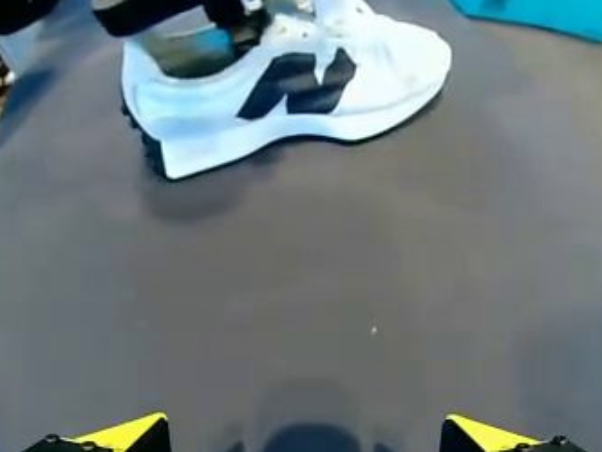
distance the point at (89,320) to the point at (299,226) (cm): 18
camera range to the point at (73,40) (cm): 45
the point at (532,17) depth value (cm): 43
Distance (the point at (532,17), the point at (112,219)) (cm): 60
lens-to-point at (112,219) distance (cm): 29
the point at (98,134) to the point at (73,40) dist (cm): 25
